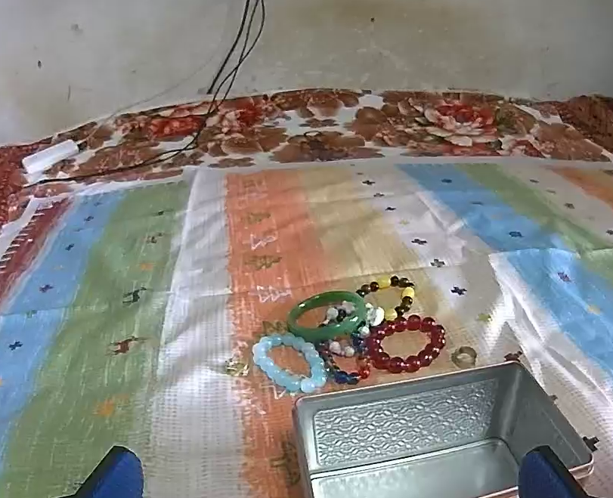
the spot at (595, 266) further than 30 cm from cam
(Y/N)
Y
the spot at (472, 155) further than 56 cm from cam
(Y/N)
Y
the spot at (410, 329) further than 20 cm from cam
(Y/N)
Y
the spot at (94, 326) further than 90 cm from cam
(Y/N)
N
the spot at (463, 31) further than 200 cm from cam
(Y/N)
N
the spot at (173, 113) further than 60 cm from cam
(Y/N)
Y
